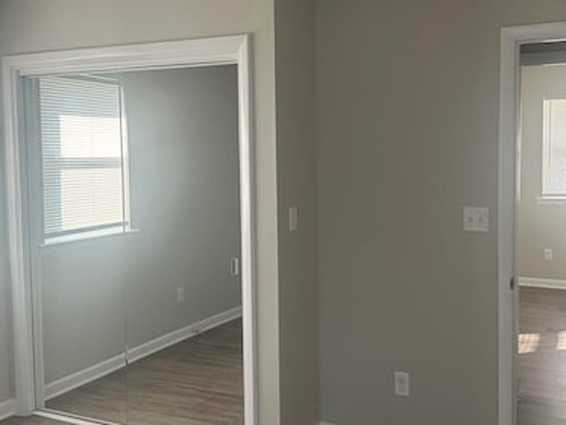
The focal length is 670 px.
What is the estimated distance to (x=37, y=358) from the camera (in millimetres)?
4023

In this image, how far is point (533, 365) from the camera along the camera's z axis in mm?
4679

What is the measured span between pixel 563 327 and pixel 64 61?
14.7ft

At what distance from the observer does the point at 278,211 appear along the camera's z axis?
10.2 ft

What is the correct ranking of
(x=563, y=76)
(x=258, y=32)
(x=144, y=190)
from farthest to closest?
(x=563, y=76), (x=144, y=190), (x=258, y=32)

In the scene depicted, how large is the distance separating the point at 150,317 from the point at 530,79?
5.14m

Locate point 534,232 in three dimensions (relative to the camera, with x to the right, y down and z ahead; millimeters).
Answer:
(2727, 220, 7159)

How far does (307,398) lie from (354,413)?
10.6 inches

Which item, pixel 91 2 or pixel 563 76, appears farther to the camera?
pixel 563 76

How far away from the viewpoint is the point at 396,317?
3324 millimetres

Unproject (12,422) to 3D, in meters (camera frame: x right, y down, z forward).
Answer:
(-1.55, 1.20, 3.89)

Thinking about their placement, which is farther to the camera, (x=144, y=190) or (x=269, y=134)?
(x=144, y=190)

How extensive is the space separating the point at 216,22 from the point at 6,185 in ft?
5.44

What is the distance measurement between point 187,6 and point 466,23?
1.33 metres

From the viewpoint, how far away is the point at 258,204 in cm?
314

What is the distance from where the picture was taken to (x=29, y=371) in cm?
399

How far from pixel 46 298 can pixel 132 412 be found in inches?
34.8

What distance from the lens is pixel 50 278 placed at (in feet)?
13.2

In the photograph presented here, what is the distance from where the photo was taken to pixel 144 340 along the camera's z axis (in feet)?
12.6

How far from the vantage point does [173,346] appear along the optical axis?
3794 millimetres

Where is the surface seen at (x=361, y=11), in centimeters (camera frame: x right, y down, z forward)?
(39, -99, 325)

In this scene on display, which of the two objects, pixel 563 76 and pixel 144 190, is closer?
pixel 144 190

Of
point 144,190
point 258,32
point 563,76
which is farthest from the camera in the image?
point 563,76
